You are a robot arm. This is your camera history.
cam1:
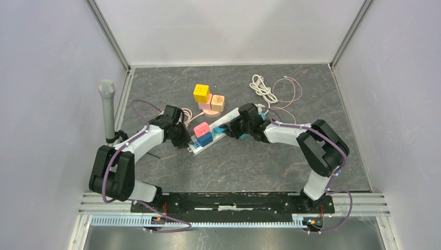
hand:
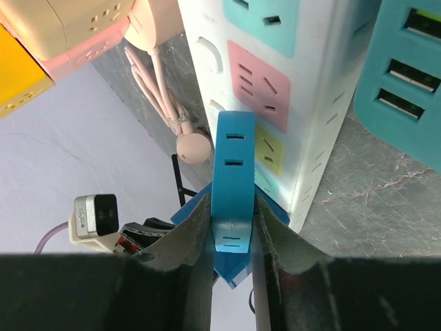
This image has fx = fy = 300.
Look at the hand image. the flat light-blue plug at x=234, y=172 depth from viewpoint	0.126 m
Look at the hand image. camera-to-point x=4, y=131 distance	0.613 m
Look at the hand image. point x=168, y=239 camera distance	0.090 m
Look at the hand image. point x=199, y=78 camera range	0.163 m
